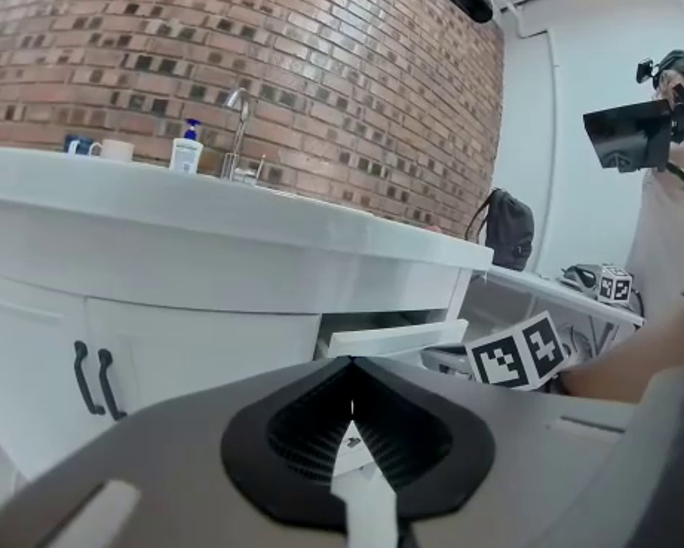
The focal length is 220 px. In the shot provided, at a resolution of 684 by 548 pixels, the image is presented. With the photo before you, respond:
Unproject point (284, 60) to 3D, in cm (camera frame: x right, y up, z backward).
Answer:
(-19.4, 67.3, -51.9)

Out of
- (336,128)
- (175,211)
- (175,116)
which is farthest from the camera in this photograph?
(336,128)

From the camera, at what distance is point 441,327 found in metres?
0.36

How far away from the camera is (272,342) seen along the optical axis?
11.30 inches

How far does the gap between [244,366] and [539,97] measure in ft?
6.30

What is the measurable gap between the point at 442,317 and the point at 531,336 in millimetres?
285

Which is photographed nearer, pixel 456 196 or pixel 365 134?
pixel 365 134

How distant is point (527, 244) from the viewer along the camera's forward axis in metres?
0.75

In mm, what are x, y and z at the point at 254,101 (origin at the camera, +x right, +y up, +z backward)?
(-271, 511, -538)

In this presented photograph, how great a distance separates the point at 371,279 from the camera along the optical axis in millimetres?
324

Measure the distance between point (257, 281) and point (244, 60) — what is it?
712mm

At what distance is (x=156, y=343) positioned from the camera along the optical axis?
0.725ft

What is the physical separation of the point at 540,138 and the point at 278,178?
1.49 meters

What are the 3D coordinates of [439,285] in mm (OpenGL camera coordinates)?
(187, -25, -408)

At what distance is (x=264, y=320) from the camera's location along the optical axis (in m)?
0.27

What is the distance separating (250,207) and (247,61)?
67.5 centimetres

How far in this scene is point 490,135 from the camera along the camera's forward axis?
1084 millimetres

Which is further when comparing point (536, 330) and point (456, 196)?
point (456, 196)

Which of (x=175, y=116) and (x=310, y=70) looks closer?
(x=175, y=116)

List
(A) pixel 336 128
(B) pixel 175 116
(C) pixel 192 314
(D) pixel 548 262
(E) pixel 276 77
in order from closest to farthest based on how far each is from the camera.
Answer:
(C) pixel 192 314 → (B) pixel 175 116 → (E) pixel 276 77 → (A) pixel 336 128 → (D) pixel 548 262

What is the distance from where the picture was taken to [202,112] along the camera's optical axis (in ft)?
1.59

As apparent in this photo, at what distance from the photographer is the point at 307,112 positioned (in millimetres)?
619

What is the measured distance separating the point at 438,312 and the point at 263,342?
0.36 metres
